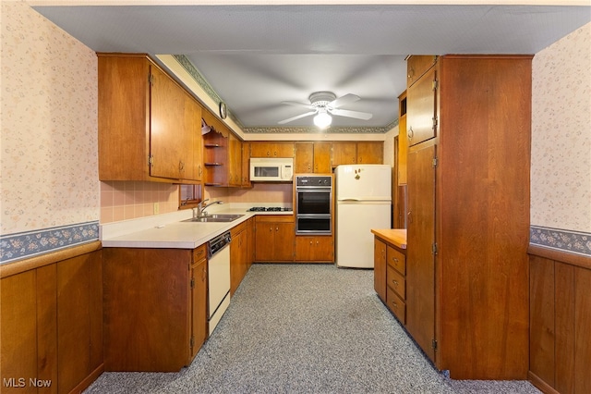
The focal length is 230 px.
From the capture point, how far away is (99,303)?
1.58m

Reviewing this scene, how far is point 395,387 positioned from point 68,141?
257 centimetres

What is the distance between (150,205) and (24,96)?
119cm

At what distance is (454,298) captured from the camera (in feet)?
5.16

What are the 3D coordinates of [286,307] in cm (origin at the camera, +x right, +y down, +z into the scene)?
(-10, 120, 253)

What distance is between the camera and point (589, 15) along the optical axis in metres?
1.22

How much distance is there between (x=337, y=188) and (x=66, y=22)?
3.49m

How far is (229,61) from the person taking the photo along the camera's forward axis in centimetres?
222

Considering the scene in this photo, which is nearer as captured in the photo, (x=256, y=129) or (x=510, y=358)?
(x=510, y=358)

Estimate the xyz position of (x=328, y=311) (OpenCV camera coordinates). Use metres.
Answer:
(0.35, 1.20, 2.45)

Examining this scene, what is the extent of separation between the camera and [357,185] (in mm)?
3895

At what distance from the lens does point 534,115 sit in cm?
153

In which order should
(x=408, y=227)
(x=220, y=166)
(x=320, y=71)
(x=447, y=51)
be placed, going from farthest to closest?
(x=220, y=166) → (x=320, y=71) → (x=408, y=227) → (x=447, y=51)

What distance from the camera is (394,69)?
237cm

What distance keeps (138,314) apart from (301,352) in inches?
48.2

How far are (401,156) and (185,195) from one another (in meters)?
2.67

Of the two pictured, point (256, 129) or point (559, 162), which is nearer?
point (559, 162)

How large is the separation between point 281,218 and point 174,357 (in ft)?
8.91

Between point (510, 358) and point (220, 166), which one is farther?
point (220, 166)

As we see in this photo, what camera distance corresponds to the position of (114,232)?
170 centimetres

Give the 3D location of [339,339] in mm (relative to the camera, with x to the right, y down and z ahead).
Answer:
(375, 1219, 1985)

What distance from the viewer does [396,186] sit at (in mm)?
3895

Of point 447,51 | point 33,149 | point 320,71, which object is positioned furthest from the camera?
point 320,71
